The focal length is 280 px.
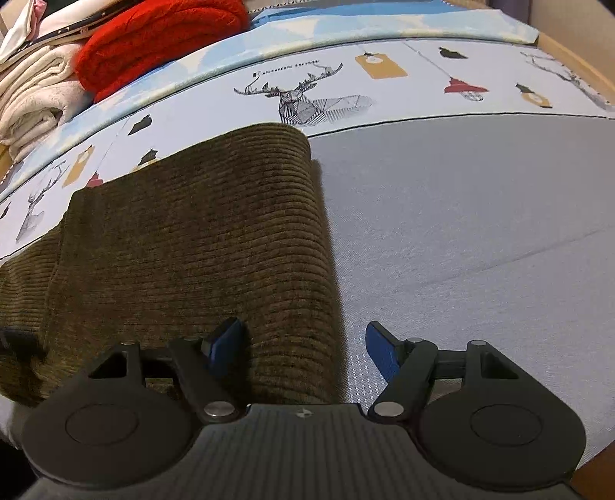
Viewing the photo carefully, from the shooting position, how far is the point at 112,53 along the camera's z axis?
1.845ft

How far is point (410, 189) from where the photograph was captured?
9.96 inches

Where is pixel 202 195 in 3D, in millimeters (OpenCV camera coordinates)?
(-86, -56, 234)

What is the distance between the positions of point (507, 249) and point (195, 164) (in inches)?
11.39

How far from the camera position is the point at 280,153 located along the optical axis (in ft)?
0.761

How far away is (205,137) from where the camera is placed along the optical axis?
0.383m

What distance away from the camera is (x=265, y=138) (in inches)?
9.43

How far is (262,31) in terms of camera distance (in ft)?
1.999

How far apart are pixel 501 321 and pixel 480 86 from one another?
39.5 cm

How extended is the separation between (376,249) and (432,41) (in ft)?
1.937

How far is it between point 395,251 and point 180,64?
785mm

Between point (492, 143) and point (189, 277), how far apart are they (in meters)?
0.350

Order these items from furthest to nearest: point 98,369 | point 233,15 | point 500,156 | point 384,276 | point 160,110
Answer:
point 233,15
point 160,110
point 500,156
point 384,276
point 98,369

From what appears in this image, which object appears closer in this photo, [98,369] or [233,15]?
[98,369]

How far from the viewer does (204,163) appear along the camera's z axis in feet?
0.799

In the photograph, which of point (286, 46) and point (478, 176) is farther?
point (286, 46)

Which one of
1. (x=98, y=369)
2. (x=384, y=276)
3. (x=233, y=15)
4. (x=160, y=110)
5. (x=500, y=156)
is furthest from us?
(x=233, y=15)

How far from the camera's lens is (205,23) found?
585mm

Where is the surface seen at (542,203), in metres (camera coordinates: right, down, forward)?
(0.246, -0.058, 0.215)

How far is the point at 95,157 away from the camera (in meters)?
0.464

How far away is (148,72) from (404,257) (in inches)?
37.03

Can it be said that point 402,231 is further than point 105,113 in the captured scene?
No

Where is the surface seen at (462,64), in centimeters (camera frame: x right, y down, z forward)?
(30.1, -36.7, 38.7)
